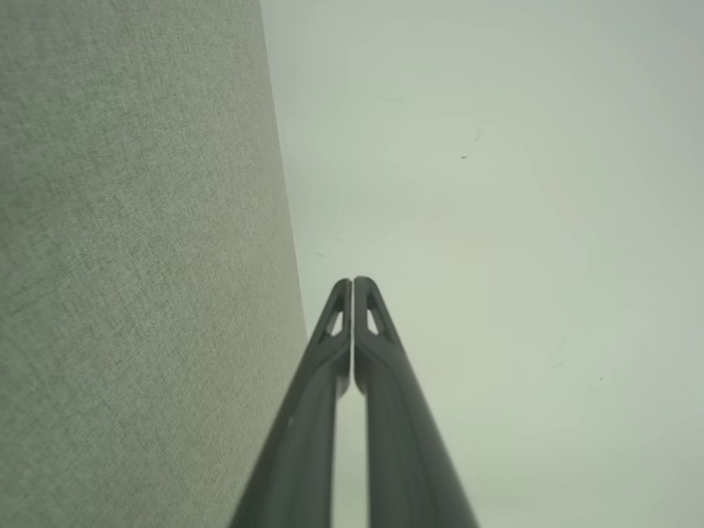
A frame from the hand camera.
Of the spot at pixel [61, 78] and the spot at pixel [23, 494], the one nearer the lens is the spot at pixel [23, 494].
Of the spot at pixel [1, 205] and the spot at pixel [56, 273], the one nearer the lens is the spot at pixel [1, 205].
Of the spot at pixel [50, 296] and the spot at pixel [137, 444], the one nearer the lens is the spot at pixel [50, 296].
